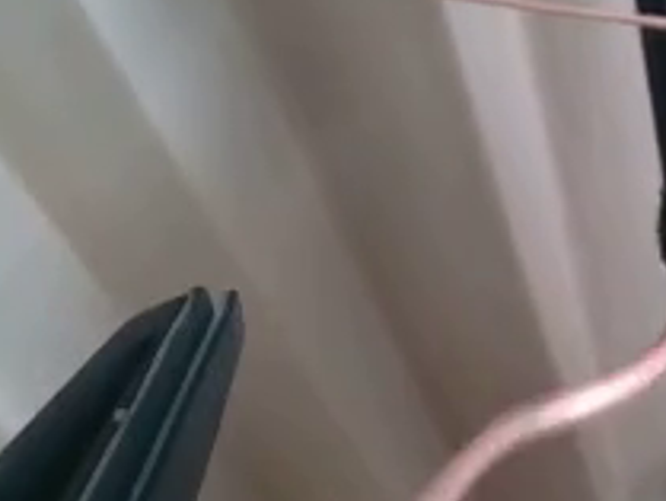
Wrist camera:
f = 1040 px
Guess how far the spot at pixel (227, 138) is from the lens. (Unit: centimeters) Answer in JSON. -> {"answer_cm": 72.6}
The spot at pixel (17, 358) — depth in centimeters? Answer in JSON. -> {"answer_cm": 72.3}
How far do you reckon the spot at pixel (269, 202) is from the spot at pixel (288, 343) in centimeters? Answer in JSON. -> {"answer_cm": 11.4}
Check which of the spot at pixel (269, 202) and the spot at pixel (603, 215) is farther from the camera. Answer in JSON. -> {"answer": "spot at pixel (603, 215)"}
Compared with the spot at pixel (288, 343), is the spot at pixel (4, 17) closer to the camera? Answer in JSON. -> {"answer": true}
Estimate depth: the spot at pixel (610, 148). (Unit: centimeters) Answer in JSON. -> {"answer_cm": 90.4}
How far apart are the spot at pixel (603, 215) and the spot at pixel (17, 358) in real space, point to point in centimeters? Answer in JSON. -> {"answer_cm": 51.1}
